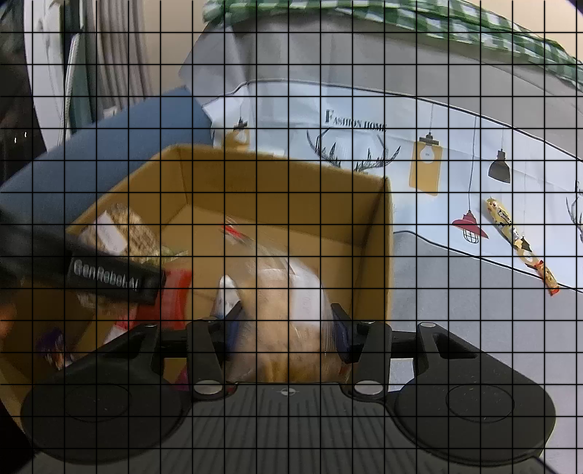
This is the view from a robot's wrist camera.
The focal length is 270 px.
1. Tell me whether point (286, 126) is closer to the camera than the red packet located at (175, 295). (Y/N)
N
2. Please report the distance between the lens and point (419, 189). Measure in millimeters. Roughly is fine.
466 millimetres
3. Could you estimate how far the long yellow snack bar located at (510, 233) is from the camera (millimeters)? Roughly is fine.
373 millimetres
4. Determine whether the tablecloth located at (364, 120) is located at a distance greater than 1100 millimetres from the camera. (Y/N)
N
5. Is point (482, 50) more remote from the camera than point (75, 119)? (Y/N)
N
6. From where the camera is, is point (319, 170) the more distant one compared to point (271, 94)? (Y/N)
N
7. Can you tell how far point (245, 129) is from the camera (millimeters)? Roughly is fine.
517 millimetres
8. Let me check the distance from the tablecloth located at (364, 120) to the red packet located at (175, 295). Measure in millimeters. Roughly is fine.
462 millimetres
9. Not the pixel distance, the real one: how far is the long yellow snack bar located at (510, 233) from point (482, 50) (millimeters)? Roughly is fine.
375 millimetres
